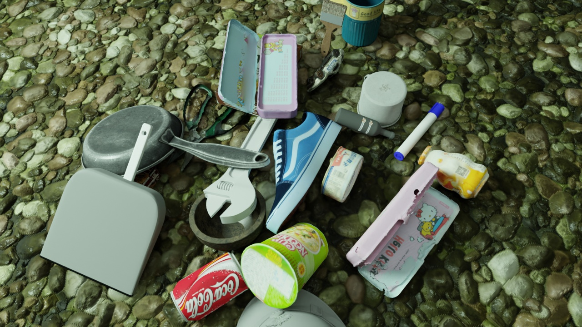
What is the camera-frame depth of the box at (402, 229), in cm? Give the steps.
Edges: (436, 167), (353, 266)
Physical size parallel to the image plane ≈ 20.1 cm
Size in pixels = √((436 − 353)² + (266 − 167)²) = 129 px
Focal length ≈ 420 px
Depth = focal length × physical size ÷ size in pixels = 420 × 20.1 ÷ 129 = 65.4 cm
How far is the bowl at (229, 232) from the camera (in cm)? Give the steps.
Edges: (188, 219), (265, 219)
Physical size parallel to the image plane ≈ 12.4 cm
Size in pixels = 265 − 188 = 77 px
Depth = focal length × physical size ÷ size in pixels = 420 × 12.4 ÷ 77 = 67.6 cm
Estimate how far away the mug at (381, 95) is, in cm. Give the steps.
Edges: (396, 74), (382, 127)
Physical size parallel to the image plane ≈ 10.2 cm
Size in pixels = √((396 − 382)² + (127 − 74)²) = 55 px
Depth = focal length × physical size ÷ size in pixels = 420 × 10.2 ÷ 55 = 77.9 cm
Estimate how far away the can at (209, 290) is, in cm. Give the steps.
Edges: (175, 305), (240, 266)
Physical size parallel to the image plane ≈ 11.3 cm
Size in pixels = √((240 − 175)² + (305 − 266)²) = 76 px
Depth = focal length × physical size ÷ size in pixels = 420 × 11.3 ÷ 76 = 62.4 cm
